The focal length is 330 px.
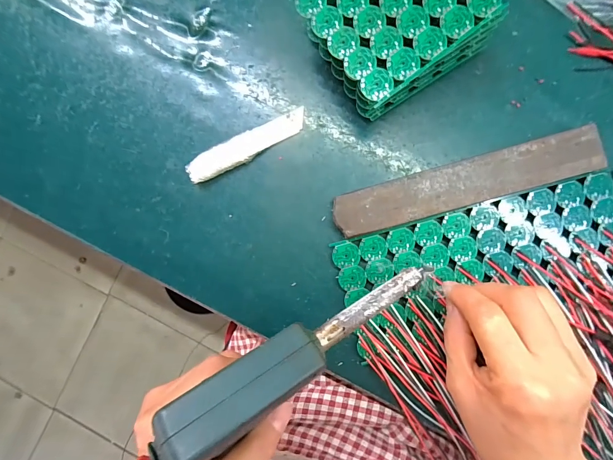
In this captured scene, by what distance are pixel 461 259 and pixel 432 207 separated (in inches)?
1.86

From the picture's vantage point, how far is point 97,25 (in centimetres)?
28.4

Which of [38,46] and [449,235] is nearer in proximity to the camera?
[449,235]

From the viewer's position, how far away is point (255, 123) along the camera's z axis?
27.3 centimetres

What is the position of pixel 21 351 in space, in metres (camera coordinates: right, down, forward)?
(-0.914, 0.391, 1.060)

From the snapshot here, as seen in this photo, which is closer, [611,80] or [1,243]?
[611,80]

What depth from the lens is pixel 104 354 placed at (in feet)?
3.342

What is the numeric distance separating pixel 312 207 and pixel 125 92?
190 millimetres

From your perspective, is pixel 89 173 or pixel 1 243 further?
pixel 1 243

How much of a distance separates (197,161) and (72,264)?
977 mm

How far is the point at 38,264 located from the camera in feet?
3.519

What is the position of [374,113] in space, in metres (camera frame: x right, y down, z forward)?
(0.054, -0.092, 0.259)

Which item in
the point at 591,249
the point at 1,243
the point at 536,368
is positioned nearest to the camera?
the point at 536,368

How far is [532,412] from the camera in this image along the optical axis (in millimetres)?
169

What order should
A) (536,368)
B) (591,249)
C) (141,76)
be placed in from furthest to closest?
1. (141,76)
2. (591,249)
3. (536,368)

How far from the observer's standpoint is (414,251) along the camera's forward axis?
258 mm

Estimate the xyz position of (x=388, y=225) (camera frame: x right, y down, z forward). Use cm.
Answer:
(6.2, -0.3, 25.2)

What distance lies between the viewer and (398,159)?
0.268 m

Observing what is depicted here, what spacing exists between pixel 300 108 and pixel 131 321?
99.1 centimetres

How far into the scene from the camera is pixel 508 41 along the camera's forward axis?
263 mm

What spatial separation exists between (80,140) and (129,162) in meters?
0.047

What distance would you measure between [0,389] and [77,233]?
4.428 feet

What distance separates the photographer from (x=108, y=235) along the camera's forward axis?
0.920 ft
